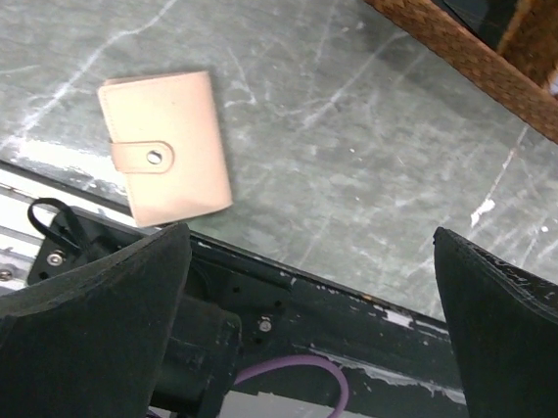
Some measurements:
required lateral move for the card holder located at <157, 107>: left
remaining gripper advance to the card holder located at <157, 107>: 5.8 in
